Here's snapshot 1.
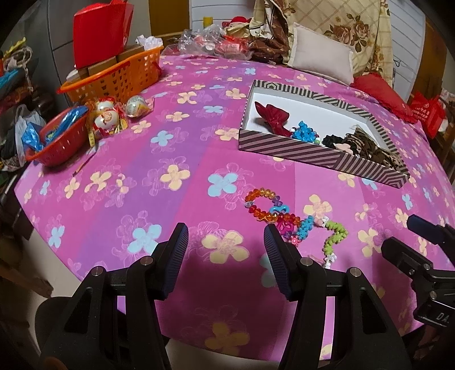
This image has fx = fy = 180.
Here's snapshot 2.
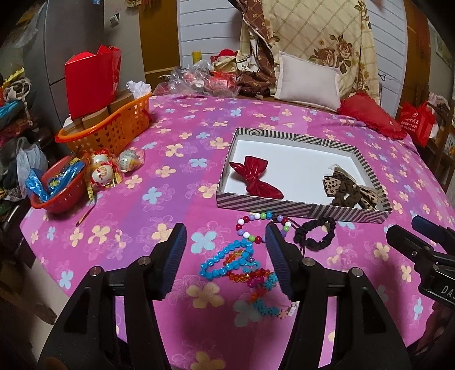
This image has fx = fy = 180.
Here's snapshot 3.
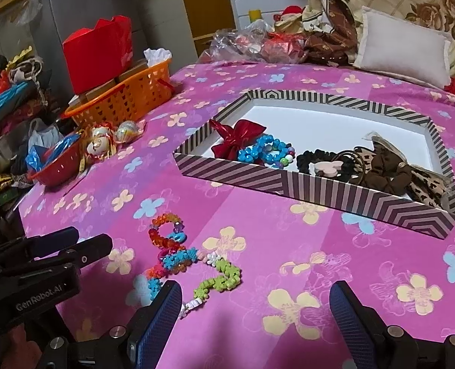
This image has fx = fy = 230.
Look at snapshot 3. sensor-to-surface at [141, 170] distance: 36 centimeters
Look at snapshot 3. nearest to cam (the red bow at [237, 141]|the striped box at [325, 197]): The striped box
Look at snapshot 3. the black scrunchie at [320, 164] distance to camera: 25 centimeters
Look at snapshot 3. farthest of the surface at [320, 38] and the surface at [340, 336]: The surface at [320, 38]
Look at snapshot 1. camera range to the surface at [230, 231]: 17 centimeters
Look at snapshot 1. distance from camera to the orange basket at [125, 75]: 32 centimeters
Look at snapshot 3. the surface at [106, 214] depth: 30 centimeters
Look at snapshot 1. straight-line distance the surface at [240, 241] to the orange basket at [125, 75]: 45 centimeters
